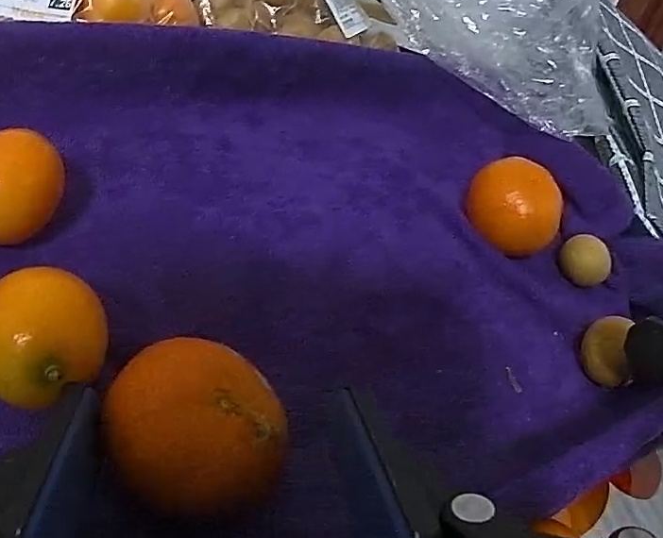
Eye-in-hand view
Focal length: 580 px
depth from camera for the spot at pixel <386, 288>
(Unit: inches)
8.0
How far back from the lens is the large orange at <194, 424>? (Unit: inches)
4.1
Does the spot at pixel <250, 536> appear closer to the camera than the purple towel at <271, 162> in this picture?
Yes
